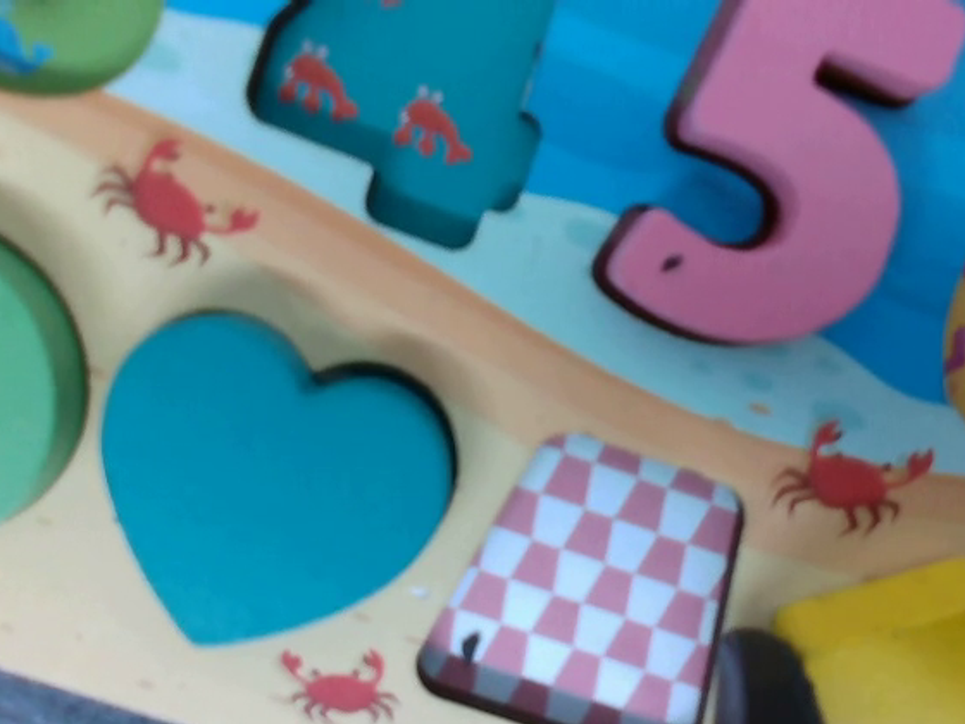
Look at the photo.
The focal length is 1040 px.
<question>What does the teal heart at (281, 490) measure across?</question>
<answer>2.9 cm</answer>
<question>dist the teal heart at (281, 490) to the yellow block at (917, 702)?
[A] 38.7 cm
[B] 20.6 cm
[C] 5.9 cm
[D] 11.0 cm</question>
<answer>C</answer>
